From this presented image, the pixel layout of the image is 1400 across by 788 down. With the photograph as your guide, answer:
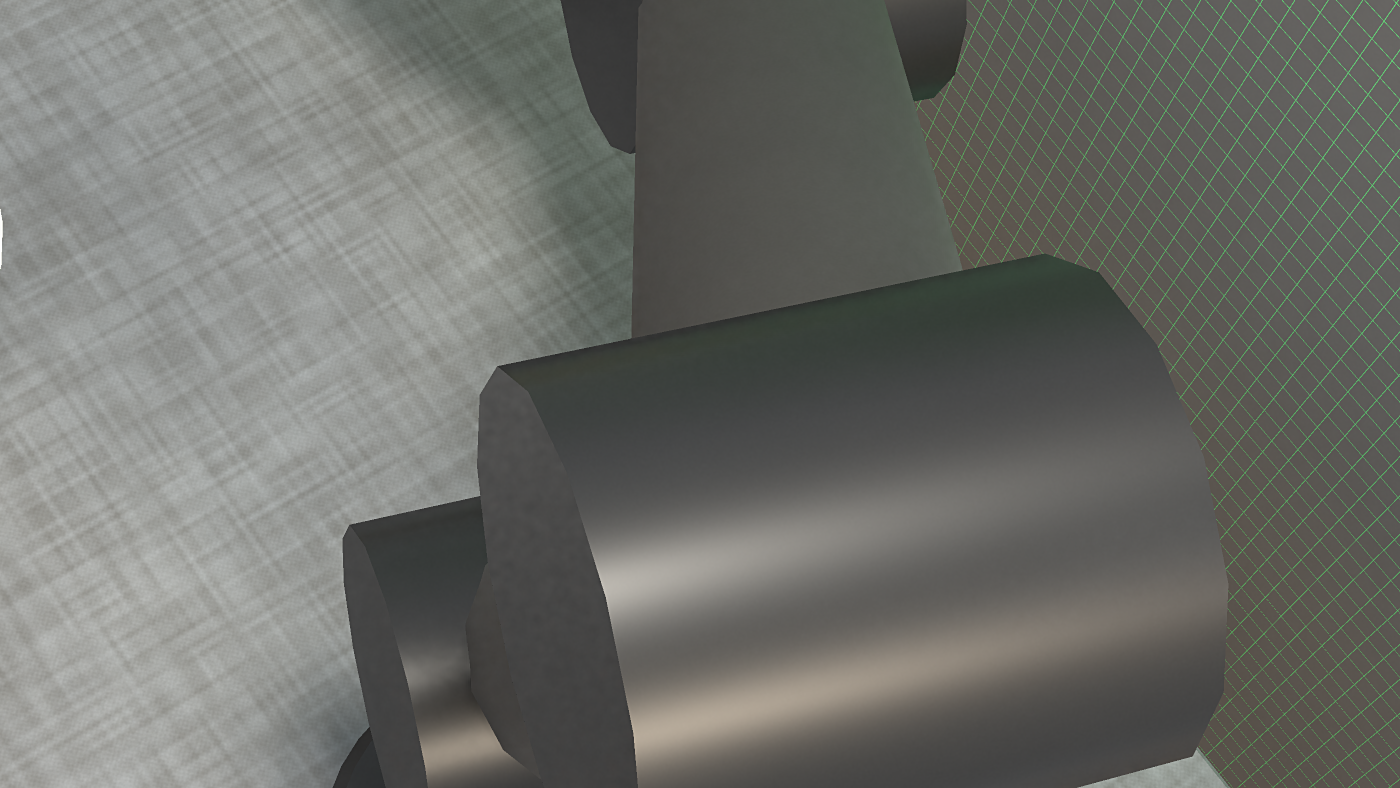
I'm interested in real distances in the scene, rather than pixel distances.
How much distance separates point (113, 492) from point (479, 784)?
10.96 inches

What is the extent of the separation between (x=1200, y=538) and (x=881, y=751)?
0.055 m

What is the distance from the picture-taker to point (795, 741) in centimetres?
34.4

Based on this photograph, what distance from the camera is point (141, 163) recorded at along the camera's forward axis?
0.828 meters

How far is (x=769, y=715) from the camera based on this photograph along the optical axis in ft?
1.117

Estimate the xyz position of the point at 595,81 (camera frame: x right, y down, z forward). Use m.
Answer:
(-0.029, -0.087, 0.696)

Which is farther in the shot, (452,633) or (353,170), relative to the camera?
(353,170)

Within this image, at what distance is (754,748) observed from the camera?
0.342 m

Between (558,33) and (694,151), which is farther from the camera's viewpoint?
(558,33)

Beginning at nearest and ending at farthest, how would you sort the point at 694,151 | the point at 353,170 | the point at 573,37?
the point at 694,151
the point at 573,37
the point at 353,170

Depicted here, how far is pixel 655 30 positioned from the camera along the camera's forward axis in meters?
0.587

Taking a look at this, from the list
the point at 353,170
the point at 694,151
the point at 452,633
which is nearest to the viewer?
the point at 694,151

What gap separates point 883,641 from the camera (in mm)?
344

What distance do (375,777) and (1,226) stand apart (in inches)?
7.28

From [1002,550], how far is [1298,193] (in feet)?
1.367

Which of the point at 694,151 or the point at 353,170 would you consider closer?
the point at 694,151

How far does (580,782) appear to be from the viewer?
375 millimetres

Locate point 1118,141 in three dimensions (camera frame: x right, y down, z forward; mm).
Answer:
(133, -80, 797)

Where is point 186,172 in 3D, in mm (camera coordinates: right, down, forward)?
(-169, -73, 829)

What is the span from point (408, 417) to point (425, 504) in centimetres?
3.1

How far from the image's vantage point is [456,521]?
558mm

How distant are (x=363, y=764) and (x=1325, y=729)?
0.348m

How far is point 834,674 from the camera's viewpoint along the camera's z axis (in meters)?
0.342
